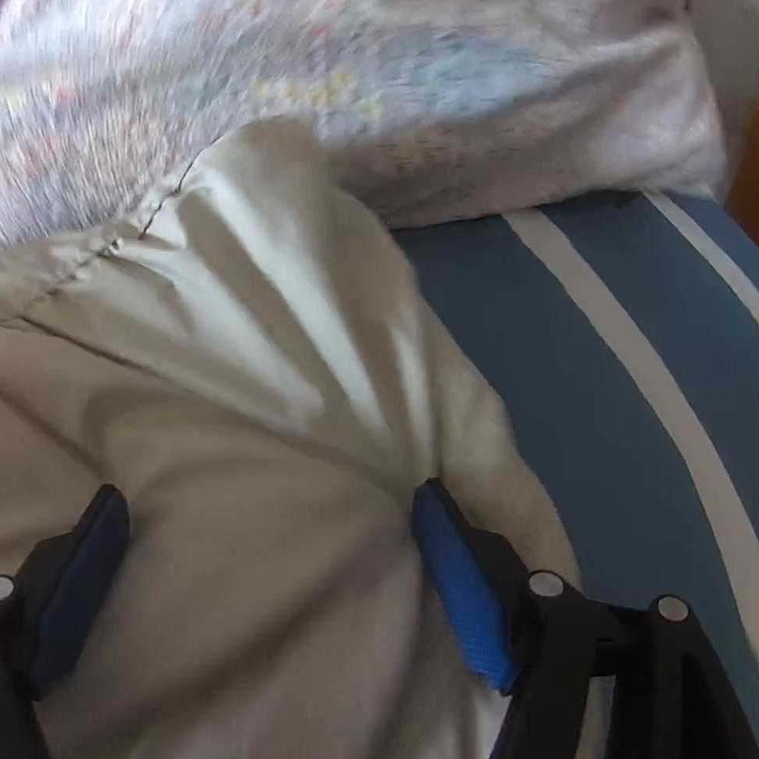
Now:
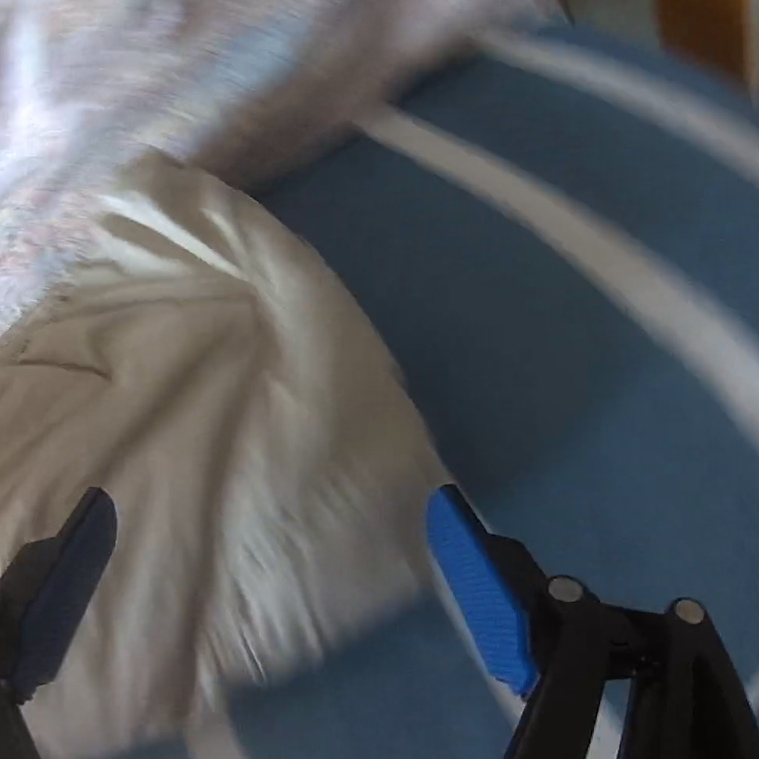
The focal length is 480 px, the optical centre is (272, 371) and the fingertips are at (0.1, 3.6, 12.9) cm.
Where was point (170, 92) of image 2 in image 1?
[338, 49]
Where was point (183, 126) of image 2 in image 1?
[328, 100]
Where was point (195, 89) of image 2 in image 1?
[371, 64]
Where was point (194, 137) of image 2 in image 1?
[336, 122]
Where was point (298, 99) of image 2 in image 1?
[478, 151]
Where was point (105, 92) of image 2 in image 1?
out of view
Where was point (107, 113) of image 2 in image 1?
[239, 28]
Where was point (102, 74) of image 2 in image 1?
out of view
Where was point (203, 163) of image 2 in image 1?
[337, 166]
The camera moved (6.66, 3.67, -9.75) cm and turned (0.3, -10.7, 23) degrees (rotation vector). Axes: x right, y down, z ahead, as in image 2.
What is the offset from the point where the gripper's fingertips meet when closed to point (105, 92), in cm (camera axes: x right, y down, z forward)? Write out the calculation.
In image 1: out of view, so can't triangulate
Estimated depth ≈ 24.6 cm
Right of the camera ≈ -10.3 cm
Down from the camera ≈ -17.2 cm
Offset = (right, down, depth) - fingertips = (-10.3, -17.2, 24.6) - (0.1, 3.6, 12.9) = (-10.4, -20.8, 11.7) cm
Between the fingers? no
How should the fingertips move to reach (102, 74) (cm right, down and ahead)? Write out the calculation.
In image 1: out of view, so can't triangulate
Estimated depth ≈ 24.0 cm
Right of the camera ≈ -10.4 cm
Down from the camera ≈ -18.2 cm
Offset = (right, down, depth) - fingertips = (-10.4, -18.2, 24.0) - (0.1, 3.6, 12.9) = (-10.5, -21.8, 11.1) cm
Between the fingers? no
